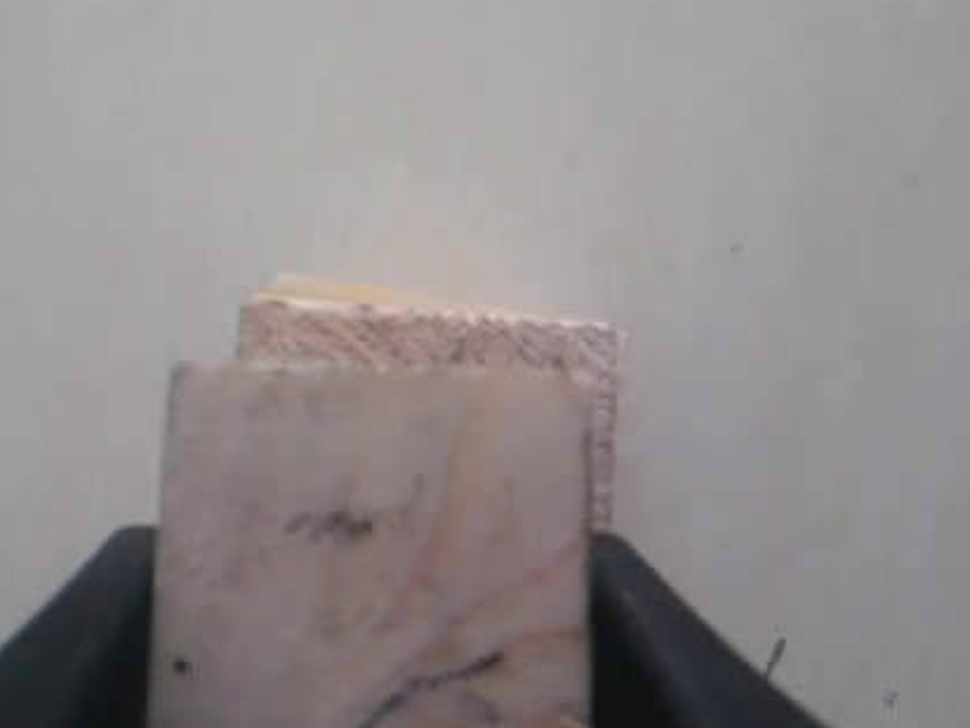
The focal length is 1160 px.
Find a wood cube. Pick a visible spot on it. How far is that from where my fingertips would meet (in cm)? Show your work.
Where the fingertips would meet: pixel (383, 616), depth ≈ 12.0 cm
Wood cube: pixel (375, 649), depth ≈ 9.8 cm
Forward = object depth - fingertip depth = 9.8 - 12.0 = -2.2 cm
Right of the fingertips ≈ -0.1 cm
Down from the fingertips ≈ -0.3 cm
Distance = √(forward² + right² + down²) = √((-2.2)² + (-0.1)² + (-0.3)²) = 2.2 cm
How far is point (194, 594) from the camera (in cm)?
10.1
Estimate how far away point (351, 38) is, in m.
0.348
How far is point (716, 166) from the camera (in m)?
0.339
